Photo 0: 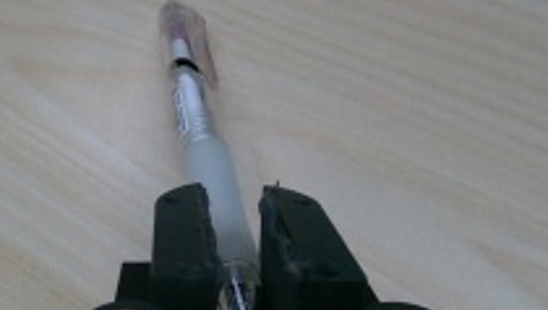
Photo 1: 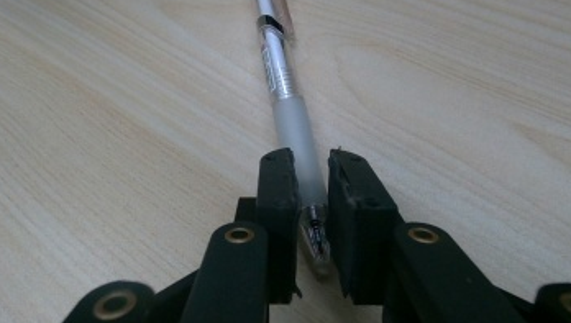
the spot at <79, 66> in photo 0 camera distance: 19.3 cm
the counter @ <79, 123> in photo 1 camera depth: 14.0 cm
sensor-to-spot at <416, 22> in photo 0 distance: 21.8 cm
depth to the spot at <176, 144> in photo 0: 17.6 cm
